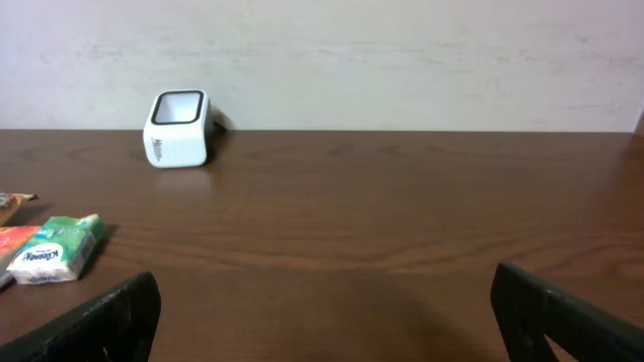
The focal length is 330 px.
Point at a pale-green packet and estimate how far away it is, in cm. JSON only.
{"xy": [56, 251], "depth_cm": 29.8}
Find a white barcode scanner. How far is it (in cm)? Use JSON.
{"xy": [179, 126], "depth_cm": 47.0}
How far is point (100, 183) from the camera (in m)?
0.466
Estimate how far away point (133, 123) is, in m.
0.620
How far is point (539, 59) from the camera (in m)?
0.536
